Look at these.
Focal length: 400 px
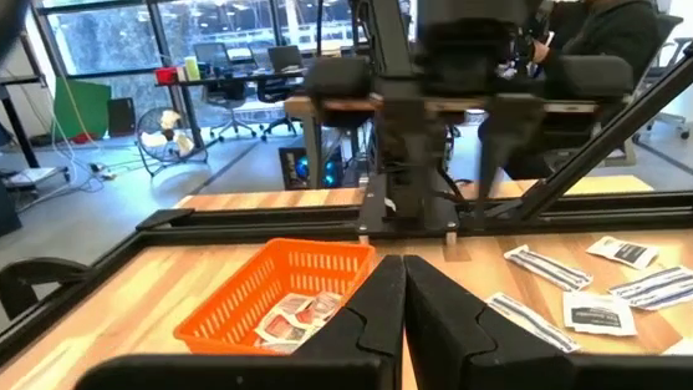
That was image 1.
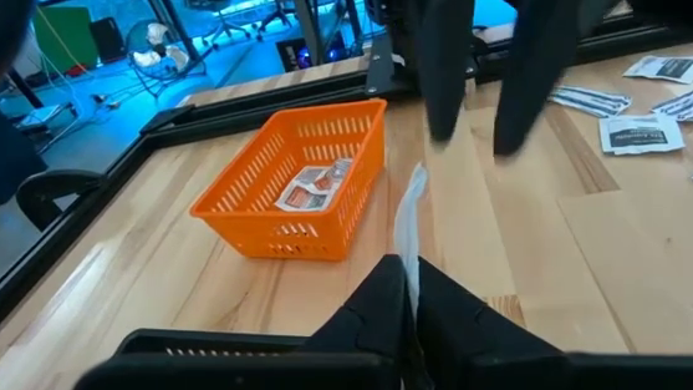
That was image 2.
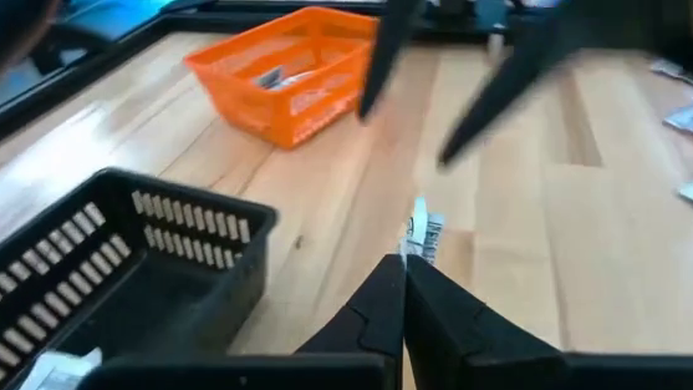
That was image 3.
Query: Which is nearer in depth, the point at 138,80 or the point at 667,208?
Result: point at 667,208
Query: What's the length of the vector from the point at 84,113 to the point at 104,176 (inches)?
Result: 8.9
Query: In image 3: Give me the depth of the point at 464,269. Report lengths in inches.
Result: 8.9
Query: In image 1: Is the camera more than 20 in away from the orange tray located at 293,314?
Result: No
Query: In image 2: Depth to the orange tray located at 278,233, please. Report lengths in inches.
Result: 11.3
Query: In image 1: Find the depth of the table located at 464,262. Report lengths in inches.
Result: 17.8
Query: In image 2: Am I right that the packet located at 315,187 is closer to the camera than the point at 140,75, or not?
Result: Yes
